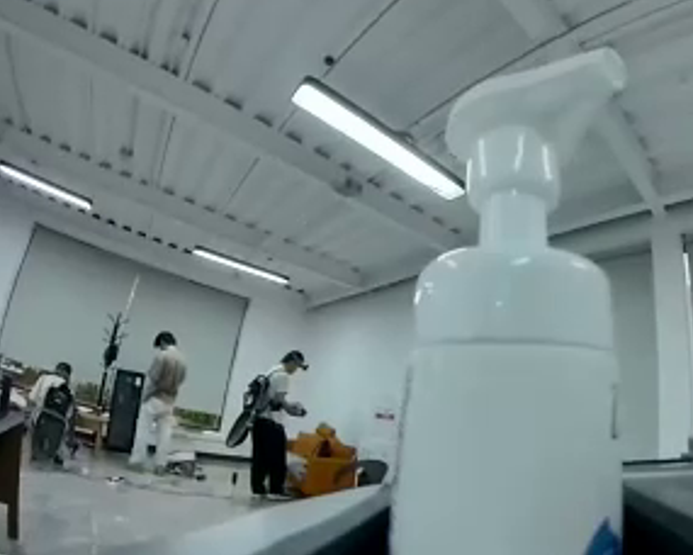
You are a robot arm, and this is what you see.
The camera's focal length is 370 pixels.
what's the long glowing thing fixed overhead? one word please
light
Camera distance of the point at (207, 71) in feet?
7.8 ft
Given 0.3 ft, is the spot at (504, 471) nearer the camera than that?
yes
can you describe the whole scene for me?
a white pump bottle stands close to the camera on the right, seen from a low angle. behind it is a big pale room with a ribbed ceiling and long lights, where a few people are standing or crouching near some furniture. there's also an orange object on the floor near the person with a cap and backpack.
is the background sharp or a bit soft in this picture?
it's a bit soft and grainy, so the far side of the room lacks fine detail.
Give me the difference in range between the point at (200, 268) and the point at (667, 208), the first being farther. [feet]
12.3 ft
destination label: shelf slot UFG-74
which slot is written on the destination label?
slot UFG-74
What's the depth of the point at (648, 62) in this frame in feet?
4.2 ft
